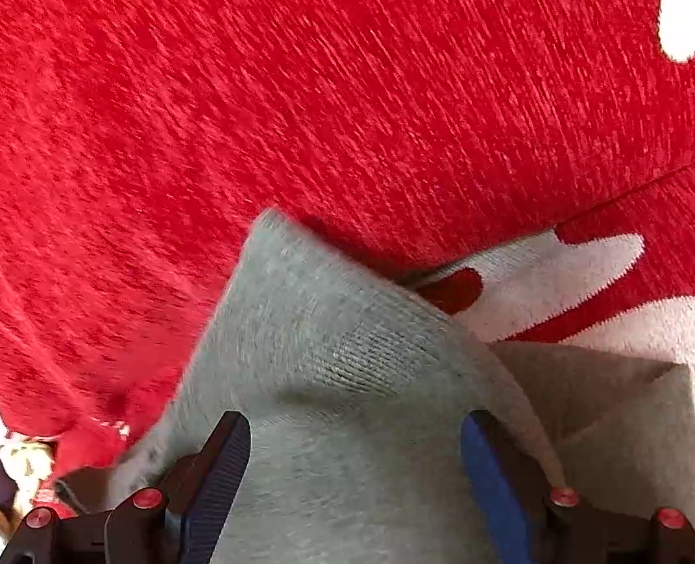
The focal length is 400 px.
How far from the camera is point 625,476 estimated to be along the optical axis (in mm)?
79

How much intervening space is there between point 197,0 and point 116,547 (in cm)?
16.4

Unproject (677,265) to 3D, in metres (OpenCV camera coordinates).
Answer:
(0.126, -0.010, 0.115)

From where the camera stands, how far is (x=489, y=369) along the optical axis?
11.7cm

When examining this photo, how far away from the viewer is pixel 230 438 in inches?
4.07

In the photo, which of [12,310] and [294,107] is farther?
[12,310]

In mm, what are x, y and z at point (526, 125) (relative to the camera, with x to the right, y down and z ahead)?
(61, -55, 120)

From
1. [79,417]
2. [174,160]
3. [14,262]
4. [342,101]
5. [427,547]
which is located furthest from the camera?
[79,417]

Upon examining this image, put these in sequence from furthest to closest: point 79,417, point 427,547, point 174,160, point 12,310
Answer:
point 79,417 → point 12,310 → point 174,160 → point 427,547

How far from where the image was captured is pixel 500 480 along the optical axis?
7.9 centimetres

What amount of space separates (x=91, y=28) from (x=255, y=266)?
13.5 cm

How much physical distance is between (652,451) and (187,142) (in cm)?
18.9

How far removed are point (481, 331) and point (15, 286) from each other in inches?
11.72

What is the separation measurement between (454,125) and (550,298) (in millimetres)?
78

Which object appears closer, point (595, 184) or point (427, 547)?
point (427, 547)

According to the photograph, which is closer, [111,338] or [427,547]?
[427,547]

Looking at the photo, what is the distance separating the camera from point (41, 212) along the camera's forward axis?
0.566 feet

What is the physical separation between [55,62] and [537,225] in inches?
9.07

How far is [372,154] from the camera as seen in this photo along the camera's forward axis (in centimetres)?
13.7

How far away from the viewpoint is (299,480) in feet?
0.48

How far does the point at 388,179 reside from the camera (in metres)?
0.14

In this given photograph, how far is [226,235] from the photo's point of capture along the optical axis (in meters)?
0.17

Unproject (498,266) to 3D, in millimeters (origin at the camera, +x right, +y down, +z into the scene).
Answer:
(69, -8, 175)
